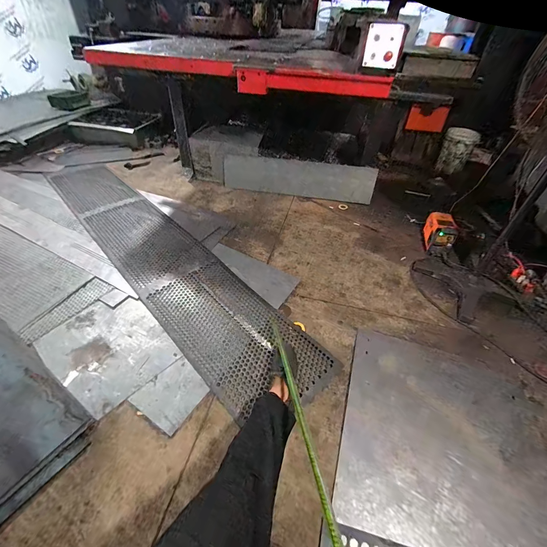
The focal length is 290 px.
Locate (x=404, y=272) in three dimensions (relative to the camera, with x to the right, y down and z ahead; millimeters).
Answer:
(807, -7, 1784)

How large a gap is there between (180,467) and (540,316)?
1.914 metres

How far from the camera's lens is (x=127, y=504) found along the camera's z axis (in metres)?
0.921

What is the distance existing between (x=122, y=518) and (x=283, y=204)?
208.9cm

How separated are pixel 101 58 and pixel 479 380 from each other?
2804mm

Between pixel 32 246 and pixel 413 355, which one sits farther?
pixel 32 246

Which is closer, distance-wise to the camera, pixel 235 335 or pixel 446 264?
pixel 235 335

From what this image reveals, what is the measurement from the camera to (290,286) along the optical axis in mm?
1688

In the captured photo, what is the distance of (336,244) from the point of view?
6.608 feet

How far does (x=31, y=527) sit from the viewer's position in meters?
0.875

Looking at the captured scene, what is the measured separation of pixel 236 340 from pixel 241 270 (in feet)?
1.683

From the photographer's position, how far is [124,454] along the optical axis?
1025 millimetres

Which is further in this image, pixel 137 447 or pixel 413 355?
pixel 413 355

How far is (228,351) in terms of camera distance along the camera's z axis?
133.1 centimetres

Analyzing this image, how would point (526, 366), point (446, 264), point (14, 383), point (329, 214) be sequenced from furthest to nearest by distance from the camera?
point (329, 214) → point (446, 264) → point (526, 366) → point (14, 383)

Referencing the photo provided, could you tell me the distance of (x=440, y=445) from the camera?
110.0 centimetres

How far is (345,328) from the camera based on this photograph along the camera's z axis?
1.482 meters

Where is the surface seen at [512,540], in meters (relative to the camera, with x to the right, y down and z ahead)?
(0.723, 0.810, 0.878)

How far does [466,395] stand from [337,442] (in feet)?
2.186

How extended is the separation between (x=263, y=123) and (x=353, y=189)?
1.008 meters

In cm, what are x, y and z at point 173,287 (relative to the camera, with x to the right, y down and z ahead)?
(-55.9, 7.7, 162.3)

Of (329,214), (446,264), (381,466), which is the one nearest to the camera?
(381,466)

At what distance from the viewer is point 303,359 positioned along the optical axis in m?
1.320
